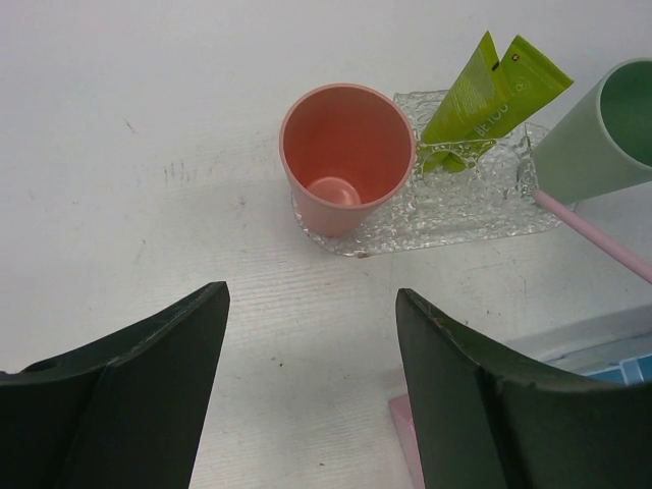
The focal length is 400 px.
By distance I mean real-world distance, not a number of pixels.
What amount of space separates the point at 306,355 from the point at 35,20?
42.5 centimetres

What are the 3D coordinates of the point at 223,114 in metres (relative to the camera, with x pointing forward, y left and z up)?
(0.393, 0.099, 0.132)

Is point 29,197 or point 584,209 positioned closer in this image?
point 29,197

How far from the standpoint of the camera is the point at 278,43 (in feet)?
1.35

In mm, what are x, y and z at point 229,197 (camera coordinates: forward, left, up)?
(378, 89, 49)

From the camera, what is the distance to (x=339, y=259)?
37.5 cm

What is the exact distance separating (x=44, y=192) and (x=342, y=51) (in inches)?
12.67

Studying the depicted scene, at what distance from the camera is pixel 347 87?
0.864ft

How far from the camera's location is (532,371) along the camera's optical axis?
0.239ft

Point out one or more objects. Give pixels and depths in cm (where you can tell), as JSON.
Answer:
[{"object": "pink cup", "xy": [346, 153], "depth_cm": 34.2}, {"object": "toothbrush", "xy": [596, 236]}, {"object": "clear bumpy tray", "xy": [464, 209]}, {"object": "green cup", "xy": [601, 131], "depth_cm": 27.2}]

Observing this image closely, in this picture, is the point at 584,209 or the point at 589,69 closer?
the point at 584,209

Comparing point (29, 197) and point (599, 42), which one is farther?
point (599, 42)

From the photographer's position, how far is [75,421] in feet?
0.20

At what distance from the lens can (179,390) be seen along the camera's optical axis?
0.10 metres

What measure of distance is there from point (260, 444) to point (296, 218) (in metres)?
0.20

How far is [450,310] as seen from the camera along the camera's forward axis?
374mm

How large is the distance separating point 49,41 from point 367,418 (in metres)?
0.47

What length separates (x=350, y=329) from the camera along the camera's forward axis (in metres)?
0.36
